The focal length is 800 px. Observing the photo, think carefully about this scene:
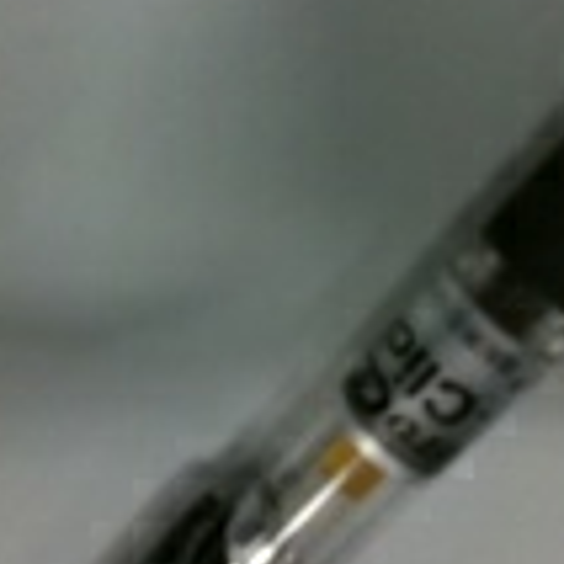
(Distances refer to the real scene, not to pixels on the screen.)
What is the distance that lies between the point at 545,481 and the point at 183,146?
48 mm

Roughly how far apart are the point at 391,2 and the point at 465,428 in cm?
3.4

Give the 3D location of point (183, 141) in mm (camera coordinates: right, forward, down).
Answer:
(-8, 70, -12)

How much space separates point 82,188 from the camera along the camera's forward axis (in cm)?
7.2

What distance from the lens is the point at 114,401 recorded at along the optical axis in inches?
3.16

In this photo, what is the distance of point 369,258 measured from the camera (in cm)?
7.2

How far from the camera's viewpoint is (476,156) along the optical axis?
6.8 centimetres

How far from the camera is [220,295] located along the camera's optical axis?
75 mm

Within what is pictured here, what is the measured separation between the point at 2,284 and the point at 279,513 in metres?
0.03

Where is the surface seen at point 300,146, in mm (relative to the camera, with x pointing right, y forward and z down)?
(2, 69, -11)

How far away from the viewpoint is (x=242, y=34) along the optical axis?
0.216ft

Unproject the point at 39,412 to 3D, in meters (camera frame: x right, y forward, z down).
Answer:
(-0.024, 0.082, 0.013)

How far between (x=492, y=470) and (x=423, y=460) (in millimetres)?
17

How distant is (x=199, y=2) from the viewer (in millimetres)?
65

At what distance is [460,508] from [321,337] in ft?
0.08

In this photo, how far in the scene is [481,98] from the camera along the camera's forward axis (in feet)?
0.22

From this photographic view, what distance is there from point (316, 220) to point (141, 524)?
0.128 ft

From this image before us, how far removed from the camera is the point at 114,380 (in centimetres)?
7.9
